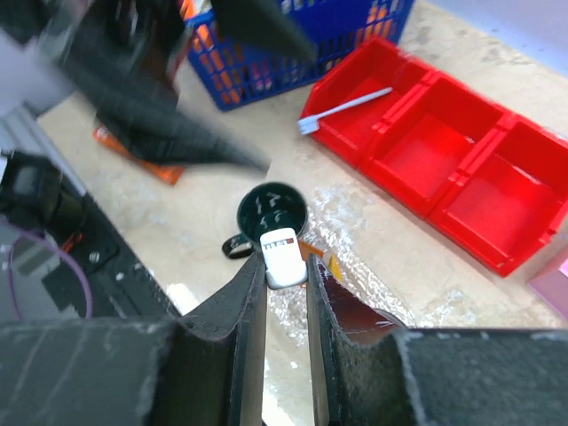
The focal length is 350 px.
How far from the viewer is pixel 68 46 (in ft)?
0.445

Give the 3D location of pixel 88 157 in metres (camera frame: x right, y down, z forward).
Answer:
(-0.352, -0.106, 0.602)

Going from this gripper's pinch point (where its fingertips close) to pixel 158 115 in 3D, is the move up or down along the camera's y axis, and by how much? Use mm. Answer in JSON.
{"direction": "up", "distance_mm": 68}

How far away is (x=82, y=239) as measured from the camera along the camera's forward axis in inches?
20.96

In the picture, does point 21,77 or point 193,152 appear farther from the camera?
point 21,77

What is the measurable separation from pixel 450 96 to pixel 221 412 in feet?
1.808

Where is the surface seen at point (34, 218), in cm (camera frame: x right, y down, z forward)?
(-33.1, 0.1, 44.5)

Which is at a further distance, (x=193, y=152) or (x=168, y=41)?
(x=168, y=41)

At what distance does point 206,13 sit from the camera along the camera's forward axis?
1.365 ft

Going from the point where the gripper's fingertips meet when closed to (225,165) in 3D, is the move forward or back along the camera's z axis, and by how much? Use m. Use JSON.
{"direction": "forward", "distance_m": 0.053}

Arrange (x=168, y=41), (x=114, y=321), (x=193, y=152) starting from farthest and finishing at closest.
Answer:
1. (x=168, y=41)
2. (x=193, y=152)
3. (x=114, y=321)

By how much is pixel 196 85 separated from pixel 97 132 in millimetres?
191

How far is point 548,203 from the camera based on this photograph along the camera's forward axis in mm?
479

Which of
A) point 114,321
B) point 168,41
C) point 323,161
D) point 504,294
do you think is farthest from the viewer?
point 323,161

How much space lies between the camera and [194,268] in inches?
19.93

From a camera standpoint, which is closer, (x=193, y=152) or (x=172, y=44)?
(x=193, y=152)

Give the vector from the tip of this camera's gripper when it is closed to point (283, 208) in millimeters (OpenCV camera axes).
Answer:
(-9, -32, 341)

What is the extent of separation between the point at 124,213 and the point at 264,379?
33.3 cm

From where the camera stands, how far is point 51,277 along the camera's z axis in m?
0.514

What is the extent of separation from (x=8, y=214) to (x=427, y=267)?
1.781 feet

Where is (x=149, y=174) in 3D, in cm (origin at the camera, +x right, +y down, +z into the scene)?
(-23.4, -7.3, 57.6)

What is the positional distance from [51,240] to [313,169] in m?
0.415

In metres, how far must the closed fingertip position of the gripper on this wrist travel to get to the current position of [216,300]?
0.060

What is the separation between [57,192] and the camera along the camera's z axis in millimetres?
466

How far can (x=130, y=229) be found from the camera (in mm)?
541

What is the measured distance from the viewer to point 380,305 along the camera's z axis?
461mm

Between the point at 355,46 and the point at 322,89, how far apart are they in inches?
4.22
